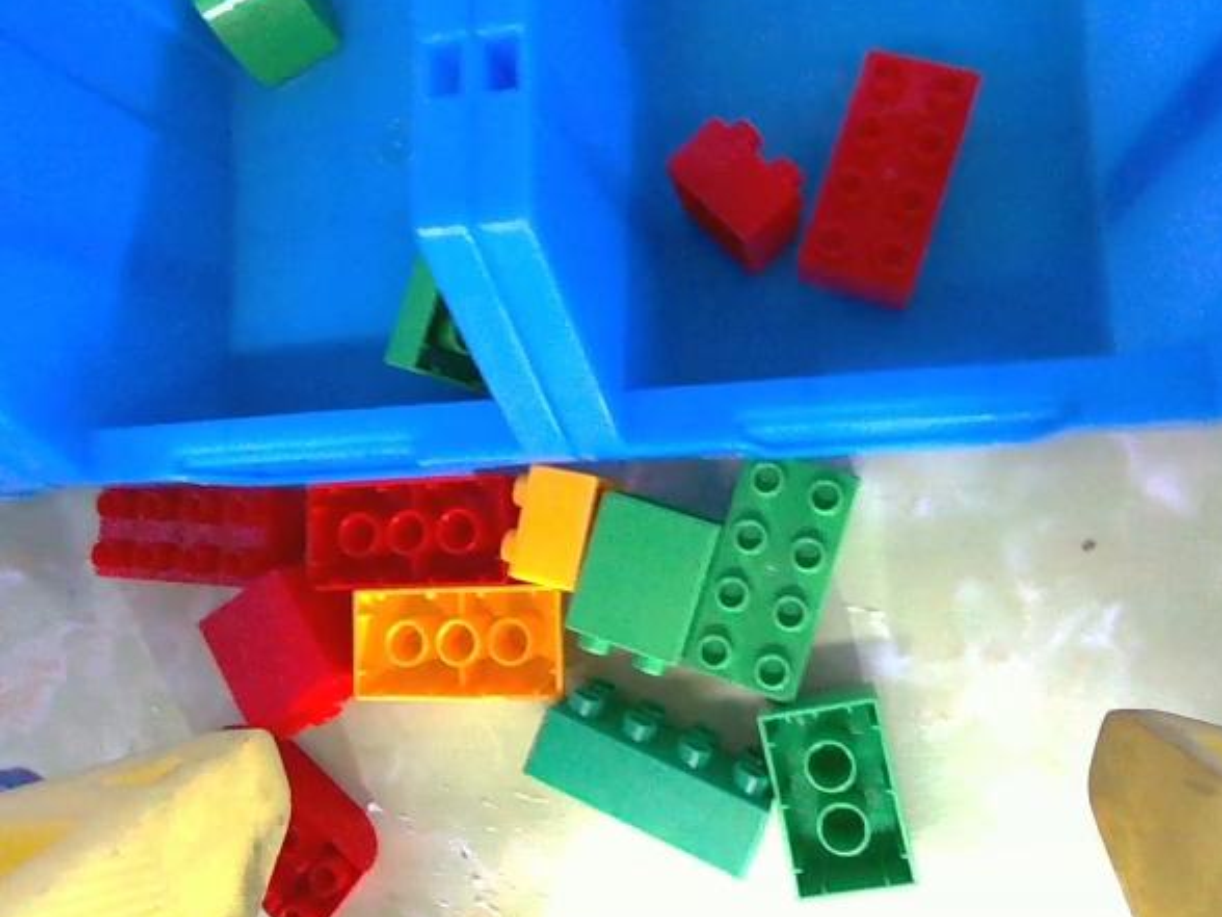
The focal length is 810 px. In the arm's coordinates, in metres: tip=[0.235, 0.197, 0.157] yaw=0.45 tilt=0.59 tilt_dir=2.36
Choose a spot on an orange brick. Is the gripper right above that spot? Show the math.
Orange brick: at (427, 641)
Going straight down, the gripper lands at: (788, 634)
Offset right in the picture: about -0.103 m
Offset up in the picture: about -0.002 m
Picture right, in the arm's axes = (cos(yaw), sin(yaw)) = (cos(0.45), sin(0.45)) = (0.900, 0.435)
Picture up, in the arm's axes = (-sin(yaw), cos(yaw)) = (-0.435, 0.900)
Move = offset right * picture right + offset up * picture up = -0.103 * (0.900, 0.435) + (-0.002) * (-0.435, 0.900) = (-0.092, -0.047) m
Goal = tip + move = (0.235, 0.197) + (-0.092, -0.047) = (0.143, 0.150) m
Distance to move = sqrt((-0.092)^2 + (-0.047)^2) = 0.103 m
Lined up (within 0.02 m)? 0.103 >= 0.02, so no
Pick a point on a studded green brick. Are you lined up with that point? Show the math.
Studded green brick: at (649, 552)
Going straight down, the gripper lands at: (788, 634)
Offset right in the picture: about -0.034 m
Offset up in the picture: about 0.023 m
Picture right, in the arm's axes = (cos(yaw), sin(yaw)) = (cos(0.45), sin(0.45)) = (0.900, 0.435)
Picture up, in the arm's axes = (-sin(yaw), cos(yaw)) = (-0.435, 0.900)
Move = offset right * picture right + offset up * picture up = -0.034 * (0.900, 0.435) + 0.023 * (-0.435, 0.900) = (-0.041, 0.006) m
Goal = tip + move = (0.235, 0.197) + (-0.041, 0.006) = (0.194, 0.203) m
Distance to move = sqrt((-0.041)^2 + 0.006^2) = 0.041 m
Lined up (within 0.02 m)? 0.041 >= 0.02, so no
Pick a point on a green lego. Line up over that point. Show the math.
Green lego: at (769, 577)
Going straight down, the gripper lands at: (788, 634)
Offset right in the picture: about -0.004 m
Offset up in the picture: about 0.015 m
Picture right, in the arm's axes = (cos(yaw), sin(yaw)) = (cos(0.45), sin(0.45)) = (0.900, 0.435)
Picture up, in the arm's axes = (-sin(yaw), cos(yaw)) = (-0.435, 0.900)
Move = offset right * picture right + offset up * picture up = -0.004 * (0.900, 0.435) + 0.015 * (-0.435, 0.900) = (-0.010, 0.012) m
Goal = tip + move = (0.235, 0.197) + (-0.010, 0.012) = (0.225, 0.209) m
Distance to move = sqrt((-0.010)^2 + 0.012^2) = 0.016 m
Lined up to begin with (within 0.02 m)? 0.016 < 0.02, so yes
